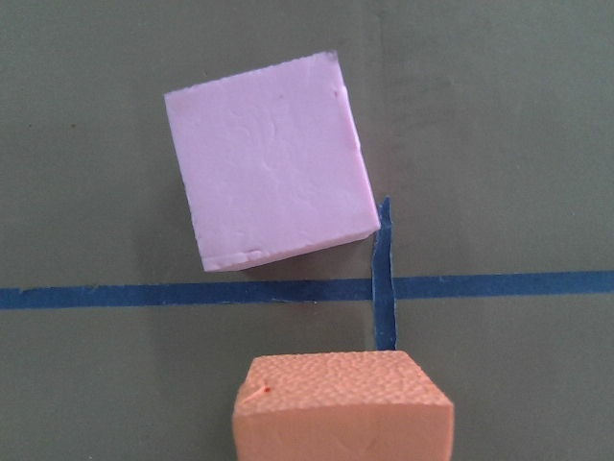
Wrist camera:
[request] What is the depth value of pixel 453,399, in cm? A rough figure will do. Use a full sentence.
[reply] From where the picture was taken, pixel 453,399 is about 19 cm away.
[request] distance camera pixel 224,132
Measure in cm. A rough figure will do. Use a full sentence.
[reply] From the viewpoint of this photo, pixel 224,132 is 15 cm away.
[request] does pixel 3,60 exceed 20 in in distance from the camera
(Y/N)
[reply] N
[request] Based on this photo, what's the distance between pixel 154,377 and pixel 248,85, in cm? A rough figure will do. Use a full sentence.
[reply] distance from pixel 154,377 to pixel 248,85 is roughly 13 cm
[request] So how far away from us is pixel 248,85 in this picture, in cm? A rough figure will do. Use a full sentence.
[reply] The camera sees pixel 248,85 at a depth of 15 cm.
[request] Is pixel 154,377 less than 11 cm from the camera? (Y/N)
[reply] N
